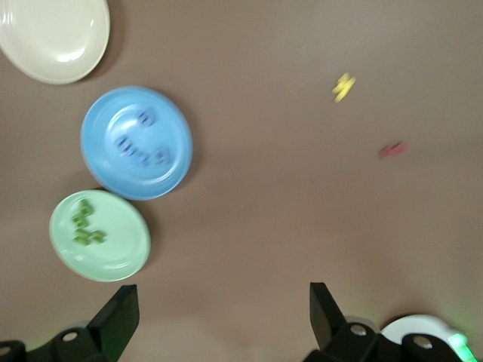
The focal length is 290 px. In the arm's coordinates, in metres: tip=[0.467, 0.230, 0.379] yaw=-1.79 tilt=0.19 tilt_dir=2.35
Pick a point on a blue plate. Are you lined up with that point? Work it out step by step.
Blue plate: pixel (136, 145)
Going straight down, the gripper lands at: (257, 157)
Offset right in the image ≈ -0.219 m
Offset up in the image ≈ 0.023 m
Image right, in the arm's axes = (cos(yaw), sin(yaw)) = (cos(-1.79), sin(-1.79)) = (-0.217, -0.976)
Image up, in the arm's axes = (-sin(yaw), cos(yaw)) = (0.976, -0.217)
Move = offset right × image right + offset up × image up = -0.219 × (-0.217, -0.976) + 0.023 × (0.976, -0.217) = (0.070, 0.209) m
Target = tip + move = (0.467, 0.230) + (0.070, 0.209) = (0.537, 0.439) m
Distance to move = √(0.070² + 0.209²) = 0.220 m
Lined up (within 0.02 m)? 0.220 ≥ 0.02, so no
